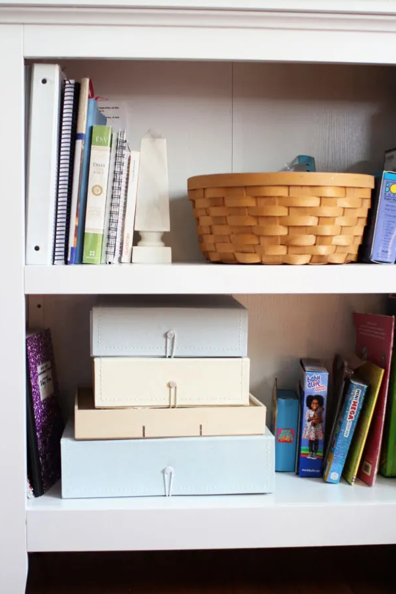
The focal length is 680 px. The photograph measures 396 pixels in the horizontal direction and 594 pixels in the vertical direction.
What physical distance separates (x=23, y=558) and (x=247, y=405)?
0.48m

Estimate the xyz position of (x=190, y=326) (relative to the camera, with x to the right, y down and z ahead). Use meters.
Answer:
(-0.01, 0.05, 1.25)

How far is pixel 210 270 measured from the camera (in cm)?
118

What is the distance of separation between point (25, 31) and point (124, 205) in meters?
0.33

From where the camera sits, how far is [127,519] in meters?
1.20

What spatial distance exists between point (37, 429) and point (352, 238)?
67 cm

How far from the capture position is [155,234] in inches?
51.6

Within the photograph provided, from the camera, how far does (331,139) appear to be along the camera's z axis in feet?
4.94

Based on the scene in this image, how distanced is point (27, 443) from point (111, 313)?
0.28m

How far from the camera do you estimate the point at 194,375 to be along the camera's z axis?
1244mm

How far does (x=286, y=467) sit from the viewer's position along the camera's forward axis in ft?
4.61

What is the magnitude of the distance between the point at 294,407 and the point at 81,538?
0.50 m

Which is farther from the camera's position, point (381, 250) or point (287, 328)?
point (287, 328)

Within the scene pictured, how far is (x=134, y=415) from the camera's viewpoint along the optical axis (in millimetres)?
1229

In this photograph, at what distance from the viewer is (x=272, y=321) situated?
1526 mm

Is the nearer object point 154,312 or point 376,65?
point 154,312

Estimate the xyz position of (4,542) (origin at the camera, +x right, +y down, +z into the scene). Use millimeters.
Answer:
(-340, 432, 1183)

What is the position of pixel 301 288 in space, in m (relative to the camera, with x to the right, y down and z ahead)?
(0.18, -0.01, 1.20)

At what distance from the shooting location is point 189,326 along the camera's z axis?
4.09 ft

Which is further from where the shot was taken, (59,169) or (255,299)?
(255,299)

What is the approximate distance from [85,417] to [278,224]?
0.49m
